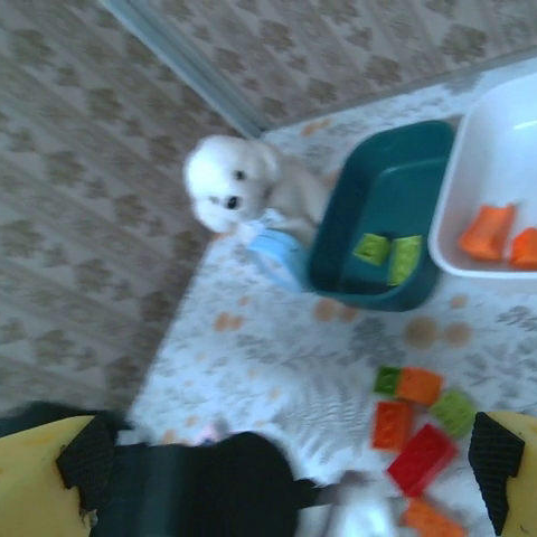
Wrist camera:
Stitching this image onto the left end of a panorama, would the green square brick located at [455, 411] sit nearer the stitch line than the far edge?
yes
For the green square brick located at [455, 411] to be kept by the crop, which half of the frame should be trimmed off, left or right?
left
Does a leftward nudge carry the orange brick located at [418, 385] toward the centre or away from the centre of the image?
toward the centre
